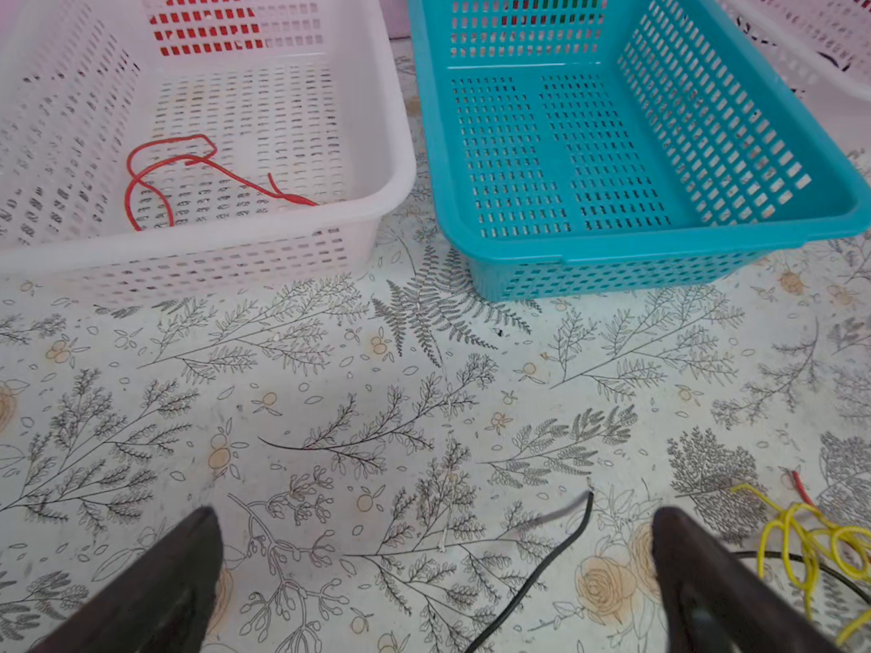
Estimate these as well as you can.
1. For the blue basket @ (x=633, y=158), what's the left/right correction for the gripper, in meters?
Approximately 0.189 m to the right.
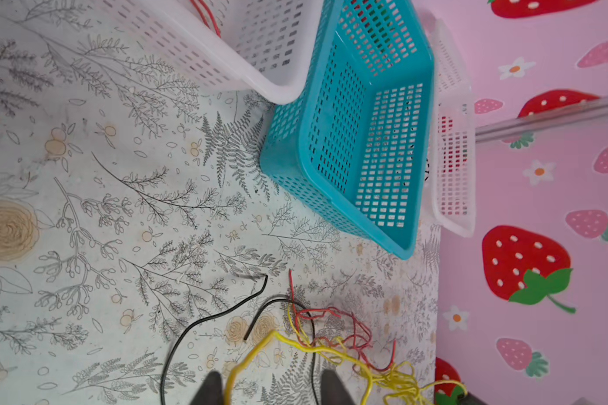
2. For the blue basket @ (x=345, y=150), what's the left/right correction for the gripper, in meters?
Approximately 0.126 m to the right.
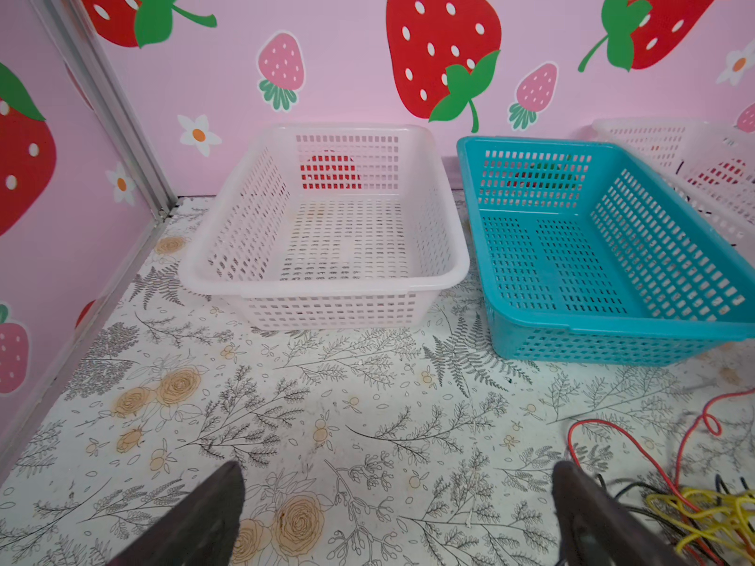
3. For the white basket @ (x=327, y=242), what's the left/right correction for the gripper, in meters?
Approximately 0.103 m to the left.
